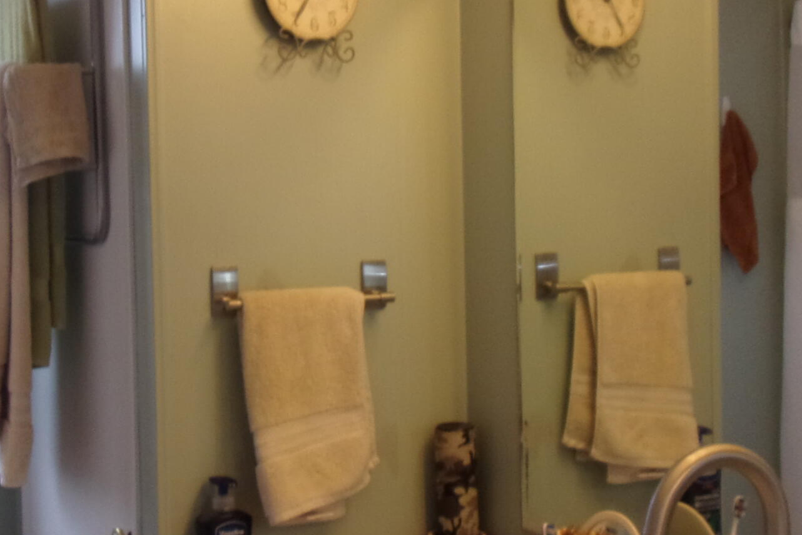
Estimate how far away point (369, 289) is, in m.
1.81
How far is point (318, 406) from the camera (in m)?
1.79
